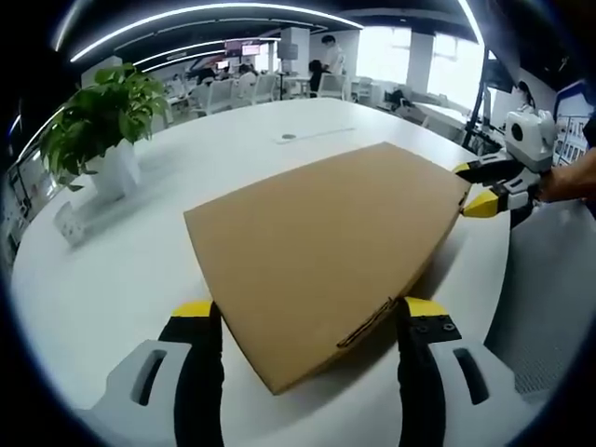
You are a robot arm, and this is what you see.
Q1. What is the direct line distance between the surface at 329,330 and the surface at 279,203?
1) 0.189 meters
2) 0.107 meters
A1. 2

Q2. Please give distance of the surface at 299,296 from the surface at 429,133.
1) 2.006 meters
2) 4.325 meters
3) 0.930 meters
4) 0.431 meters
A2. 3

Q3. How far into the scene is the surface at 279,203, counting from the camera?
1) 0.161 meters
2) 0.090 meters
A3. 1

Q4. Quick one: depth of the surface at 425,202?
1) 0.163 meters
2) 0.282 meters
A4. 1

